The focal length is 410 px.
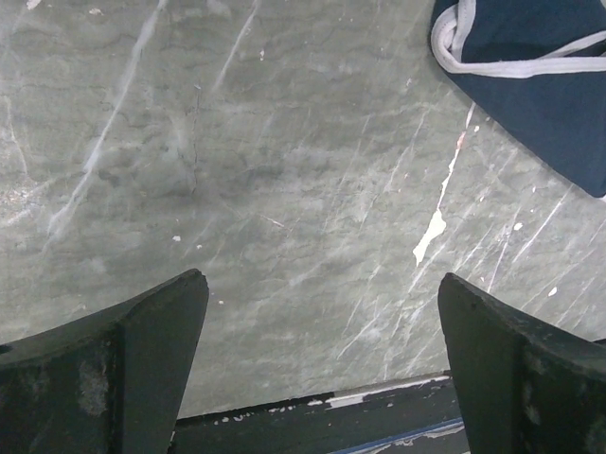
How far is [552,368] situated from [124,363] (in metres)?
0.088

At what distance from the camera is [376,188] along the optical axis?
0.733ft

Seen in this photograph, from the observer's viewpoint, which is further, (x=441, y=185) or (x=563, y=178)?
(x=563, y=178)

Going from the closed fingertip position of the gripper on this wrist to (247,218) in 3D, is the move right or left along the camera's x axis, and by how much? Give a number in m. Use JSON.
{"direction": "left", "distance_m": 0.033}

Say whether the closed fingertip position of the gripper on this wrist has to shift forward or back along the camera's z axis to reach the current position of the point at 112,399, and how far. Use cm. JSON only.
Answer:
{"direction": "back", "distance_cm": 5.9}

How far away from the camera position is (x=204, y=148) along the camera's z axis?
0.180 metres

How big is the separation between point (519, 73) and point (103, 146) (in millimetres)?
197

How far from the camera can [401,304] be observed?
274 mm

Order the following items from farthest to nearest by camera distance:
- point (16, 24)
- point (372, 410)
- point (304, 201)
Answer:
point (372, 410) → point (304, 201) → point (16, 24)

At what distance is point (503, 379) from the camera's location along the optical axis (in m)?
0.087

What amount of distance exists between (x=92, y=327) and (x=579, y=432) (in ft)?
0.315

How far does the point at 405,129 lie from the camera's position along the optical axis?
0.701 ft

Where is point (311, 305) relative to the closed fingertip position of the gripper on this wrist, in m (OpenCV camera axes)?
(-0.001, 0.028, 0.094)

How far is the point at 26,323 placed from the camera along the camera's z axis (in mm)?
185

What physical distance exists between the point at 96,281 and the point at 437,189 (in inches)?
7.35

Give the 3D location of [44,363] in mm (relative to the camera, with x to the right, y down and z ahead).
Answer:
(-43, 23, 71)

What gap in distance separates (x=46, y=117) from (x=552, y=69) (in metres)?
0.237

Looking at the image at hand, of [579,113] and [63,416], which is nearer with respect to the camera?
[63,416]

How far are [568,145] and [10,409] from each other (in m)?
0.291

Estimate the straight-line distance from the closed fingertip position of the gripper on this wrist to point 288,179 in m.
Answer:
0.068

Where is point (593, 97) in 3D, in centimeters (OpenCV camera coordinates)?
(17.6, -7.8, 23.2)

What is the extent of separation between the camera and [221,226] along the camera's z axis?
0.652 feet

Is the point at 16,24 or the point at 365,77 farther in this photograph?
the point at 365,77

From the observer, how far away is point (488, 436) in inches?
3.75

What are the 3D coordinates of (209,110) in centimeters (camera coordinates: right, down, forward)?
(-3.8, -4.9, 17.4)

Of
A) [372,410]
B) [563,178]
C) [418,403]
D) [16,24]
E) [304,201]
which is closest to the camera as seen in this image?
[16,24]

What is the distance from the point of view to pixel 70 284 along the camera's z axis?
0.604 ft
